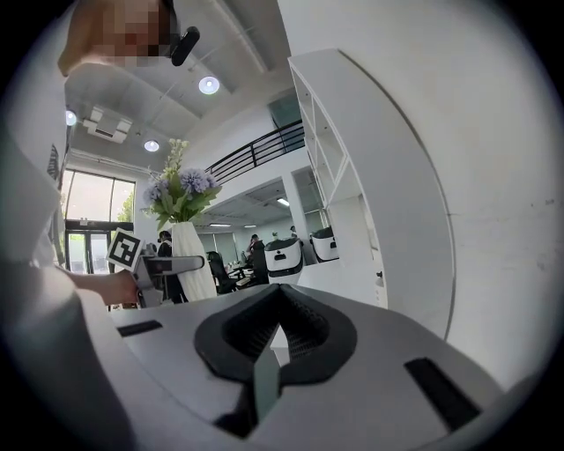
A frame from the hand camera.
From this vantage point, how far off is the flowers at pixel (181, 190), in cm? Tell me briefly.
I'd say 23.6 cm.
Compute the depth of the spot at (207, 188) in camera coordinates. Use cm. Tell me briefly.
Depth: 26.4 cm.
Measured from the camera, is the spot at (332, 306) farther than the spot at (207, 270)? Yes or no?
No.
For the log: distance between the spot at (187, 253) and the flowers at pixel (181, 190), in cm? Tell me briefly.
approx 13.0 cm
The spot at (203, 267) and the spot at (300, 301): which is further from the camera? Tell me briefly.
The spot at (203, 267), by depth.
how far between the spot at (207, 270) and the spot at (203, 267)
Use cm. Tell me briefly.
Straight line: 1.6 cm.
Determine whether the spot at (187, 253) is located at a distance greater than 40 cm from the camera. Yes or no?
No.
